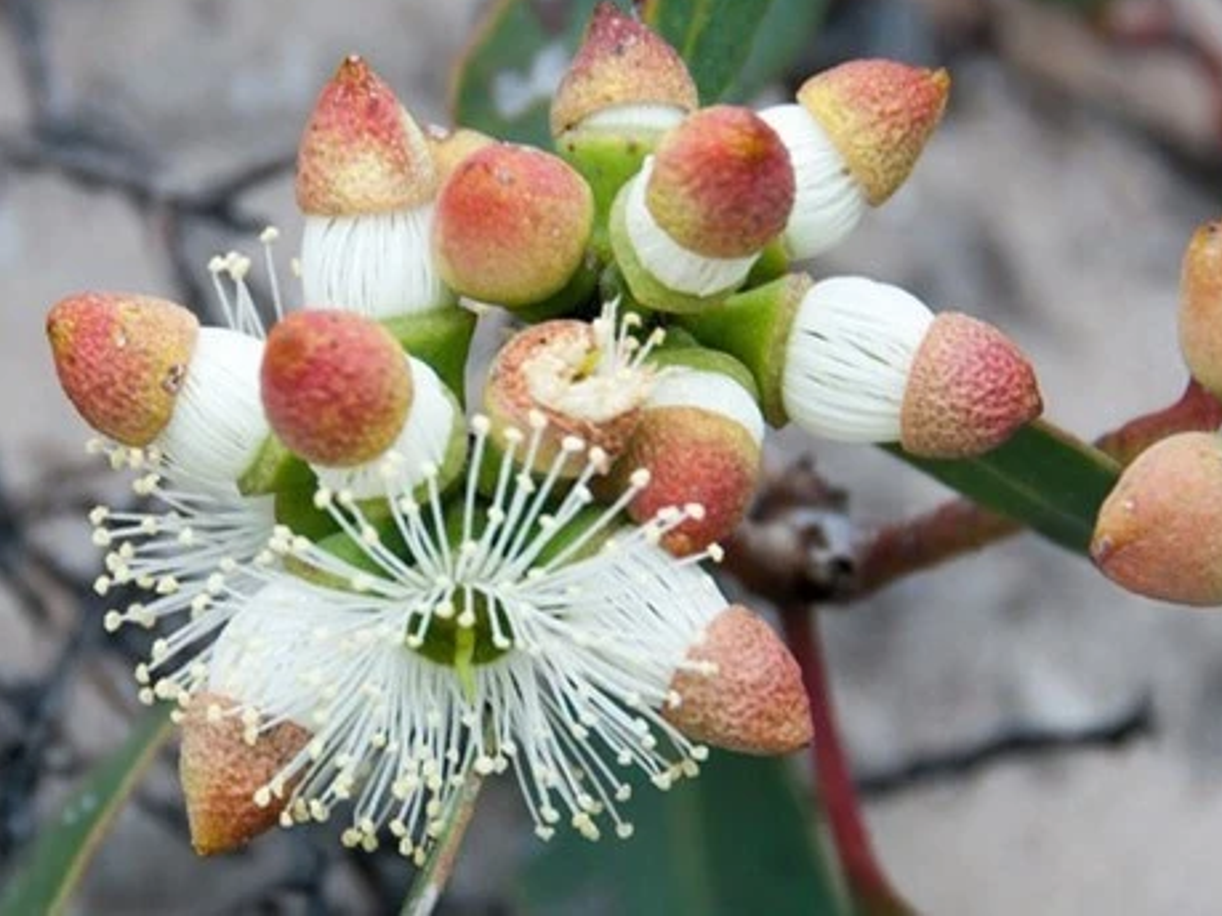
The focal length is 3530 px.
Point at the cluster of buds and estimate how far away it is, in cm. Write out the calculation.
Location: (560, 469)
Opposite edges: (145, 693), (943, 102)
Size in the image = sqrt((943 - 145)^2 + (693 - 102)^2) = 993 px
True size ≈ 5.8 cm
Distance from the camera = focal length * true size / size in the image = 3530 * 5.8 / 993 = 20.6 cm
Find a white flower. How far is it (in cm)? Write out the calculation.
Location: (472, 653)
Opposite edges: (190, 690), (722, 605)
Size in the image = sqrt((722 - 190)^2 + (690 - 605)^2) = 539 px
True size ≈ 3.2 cm
Distance from the camera = focal length * true size / size in the image = 3530 * 3.2 / 539 = 21.0 cm
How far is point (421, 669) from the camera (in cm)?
21.1
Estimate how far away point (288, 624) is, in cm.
20.6
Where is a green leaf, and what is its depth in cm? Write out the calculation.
Location: (1034, 483)
Opposite edges: (893, 451), (1111, 491)
Size in the image = sqrt((1111 - 893)^2 + (491 - 451)^2) = 222 px
True size ≈ 1.5 cm
Distance from the camera = focal length * true size / size in the image = 3530 * 1.5 / 222 = 23.9 cm
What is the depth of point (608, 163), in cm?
21.3
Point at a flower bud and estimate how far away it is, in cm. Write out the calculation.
Location: (366, 201)
Opposite edges: (350, 57), (379, 318)
Size in the image = sqrt((379 - 350)^2 + (318 - 57)^2) = 263 px
True size ≈ 1.6 cm
Distance from the camera = focal length * true size / size in the image = 3530 * 1.6 / 263 = 21.5 cm
